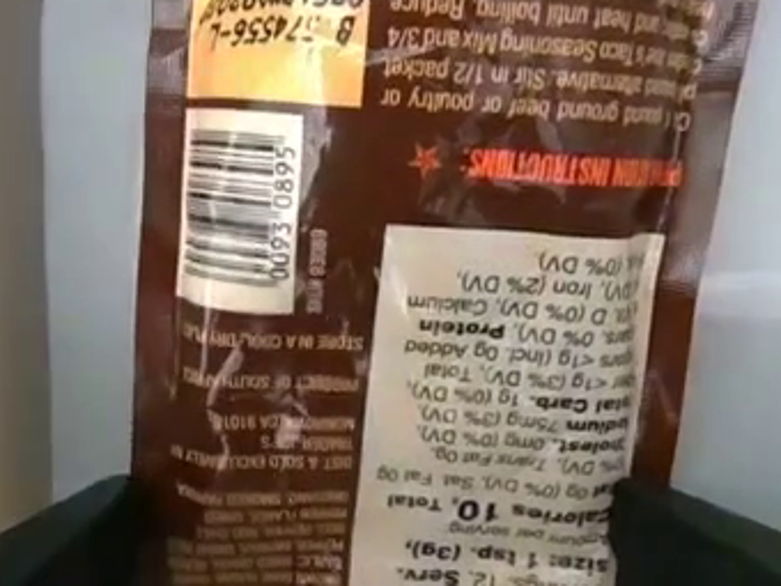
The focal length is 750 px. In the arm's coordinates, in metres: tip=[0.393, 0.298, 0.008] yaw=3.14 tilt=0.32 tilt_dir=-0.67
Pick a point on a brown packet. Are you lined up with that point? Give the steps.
Brown packet: at (439, 127)
Spot straight below the gripper: (385, 516)
Error right in the image ≈ 0.008 m
Error up in the image ≈ 0.052 m
Image right, in the arm's axes = (cos(yaw), sin(yaw)) = (cos(3.14), sin(3.14)) = (-1.000, 0.002)
Image up, in the arm's axes = (-sin(yaw), cos(yaw)) = (-0.002, -1.000)
Move = error right * image right + error up * image up = 0.008 * (-1.000, 0.002) + 0.052 * (-0.002, -1.000) = (-0.008, -0.052) m
Target = tip + move = (0.393, 0.298) + (-0.008, -0.052) = (0.385, 0.246) m
Distance to move = sqrt((-0.008)^2 + (-0.052)^2) = 0.053 m
Lined up (within 0.02 m)? 0.053 >= 0.02, so no
